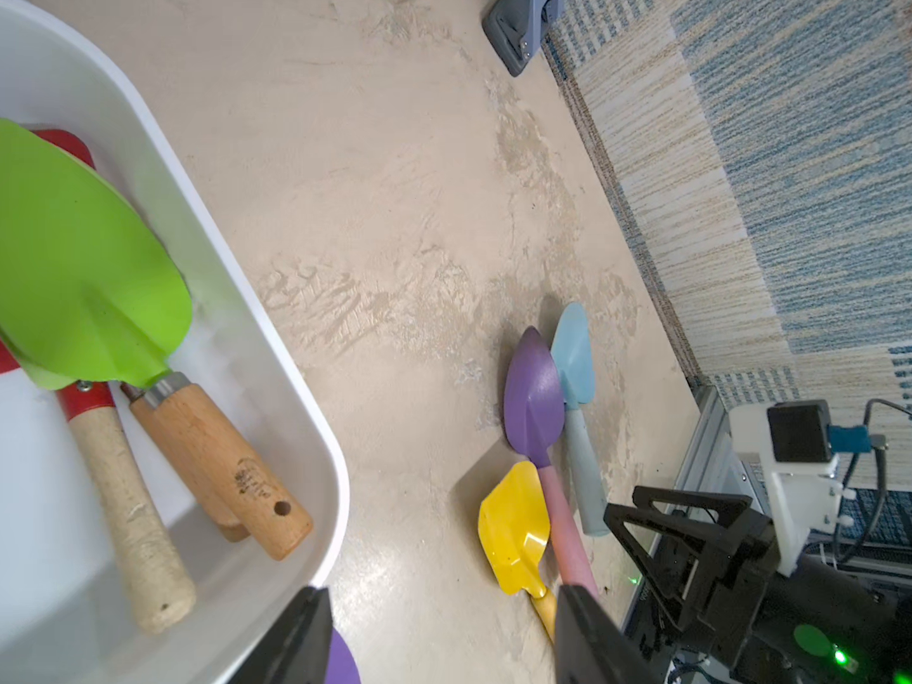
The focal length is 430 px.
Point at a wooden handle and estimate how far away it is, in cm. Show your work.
Pixel: (158, 586)
Opposite edges: (98, 407), (171, 624)
Span in the image = √((171 − 98)² + (624 − 407)²) = 229 px
True span ≈ 8.8 cm
Depth = focal length × true span ÷ span in the image = 430 × 8.8 ÷ 229 = 16.5 cm
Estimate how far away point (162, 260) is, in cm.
20.2
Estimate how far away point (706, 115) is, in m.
0.46
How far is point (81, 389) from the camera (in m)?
0.18
